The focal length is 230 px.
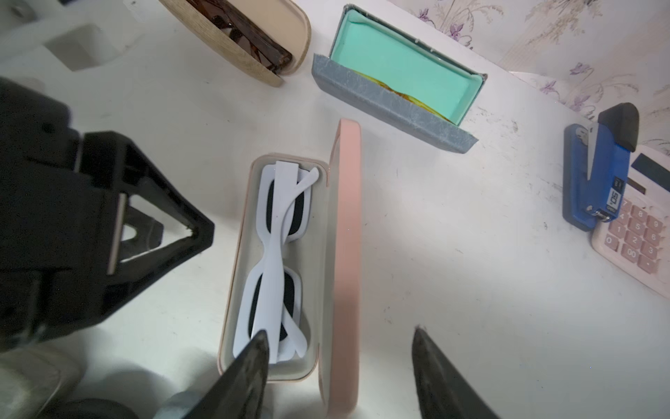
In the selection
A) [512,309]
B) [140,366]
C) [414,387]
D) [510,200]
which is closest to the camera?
[140,366]

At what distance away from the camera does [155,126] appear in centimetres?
21.5

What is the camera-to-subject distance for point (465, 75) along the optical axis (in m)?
0.267

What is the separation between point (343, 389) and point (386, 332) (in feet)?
0.353

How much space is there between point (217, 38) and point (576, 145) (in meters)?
0.469

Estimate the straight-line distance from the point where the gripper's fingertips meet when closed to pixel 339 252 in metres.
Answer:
0.041

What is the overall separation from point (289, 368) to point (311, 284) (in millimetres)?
60

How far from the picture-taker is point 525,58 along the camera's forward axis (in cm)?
39.1

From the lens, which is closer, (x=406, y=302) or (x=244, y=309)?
(x=244, y=309)

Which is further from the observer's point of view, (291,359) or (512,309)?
(512,309)

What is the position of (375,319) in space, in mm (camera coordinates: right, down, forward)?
(36, 90, 205)

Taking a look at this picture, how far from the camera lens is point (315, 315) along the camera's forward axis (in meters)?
0.195

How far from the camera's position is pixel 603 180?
285 millimetres

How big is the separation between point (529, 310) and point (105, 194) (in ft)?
1.136

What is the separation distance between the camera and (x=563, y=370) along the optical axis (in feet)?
0.771

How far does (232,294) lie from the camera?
0.609 ft

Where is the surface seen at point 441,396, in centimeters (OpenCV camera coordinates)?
(3.0, 4.8, 6.5)

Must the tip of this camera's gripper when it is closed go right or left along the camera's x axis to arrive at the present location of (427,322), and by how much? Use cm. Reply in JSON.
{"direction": "right", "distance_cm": 8.5}

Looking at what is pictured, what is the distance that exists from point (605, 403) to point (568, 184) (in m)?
0.233

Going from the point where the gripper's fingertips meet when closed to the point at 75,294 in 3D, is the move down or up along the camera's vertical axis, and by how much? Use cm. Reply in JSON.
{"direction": "up", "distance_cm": 2.5}

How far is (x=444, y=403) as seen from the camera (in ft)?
0.207

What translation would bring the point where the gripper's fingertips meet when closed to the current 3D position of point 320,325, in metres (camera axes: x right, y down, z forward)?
(-0.012, 0.038, 0.096)

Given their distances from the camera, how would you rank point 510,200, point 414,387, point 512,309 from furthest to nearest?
point 510,200
point 512,309
point 414,387

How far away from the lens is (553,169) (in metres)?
0.325

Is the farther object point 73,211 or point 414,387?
point 414,387

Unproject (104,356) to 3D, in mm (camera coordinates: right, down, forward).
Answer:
(-154, 93, 158)

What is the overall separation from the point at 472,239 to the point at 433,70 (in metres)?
0.184
